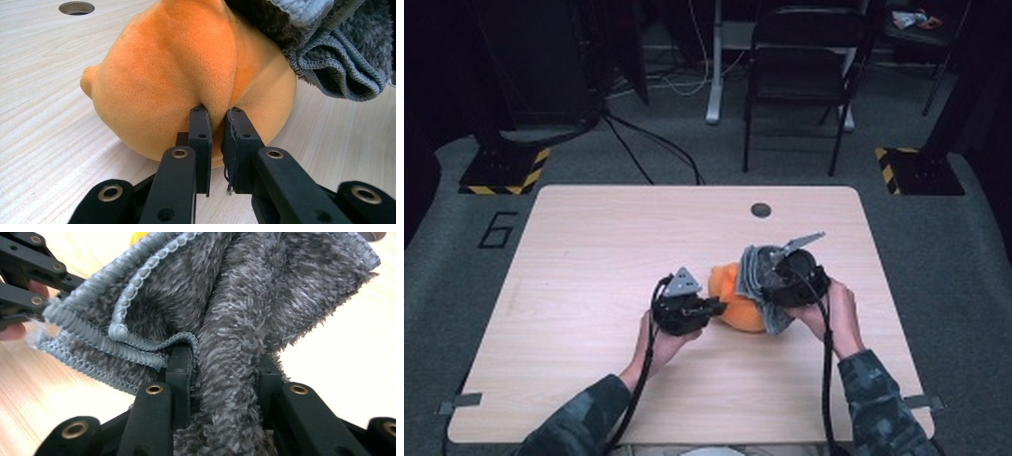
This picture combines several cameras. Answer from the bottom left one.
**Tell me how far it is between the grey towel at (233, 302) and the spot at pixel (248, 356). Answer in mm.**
approximately 23mm

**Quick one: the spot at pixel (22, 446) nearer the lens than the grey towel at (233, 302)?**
no

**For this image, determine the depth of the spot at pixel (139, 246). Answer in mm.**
approximately 70mm

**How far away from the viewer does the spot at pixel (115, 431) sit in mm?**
approximately 63mm

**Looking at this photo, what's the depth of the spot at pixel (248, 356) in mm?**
approximately 78mm

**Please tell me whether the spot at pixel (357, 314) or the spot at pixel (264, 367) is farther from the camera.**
the spot at pixel (357, 314)

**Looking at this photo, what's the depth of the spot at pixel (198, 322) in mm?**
approximately 91mm

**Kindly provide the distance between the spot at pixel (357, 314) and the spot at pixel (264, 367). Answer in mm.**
approximately 221mm

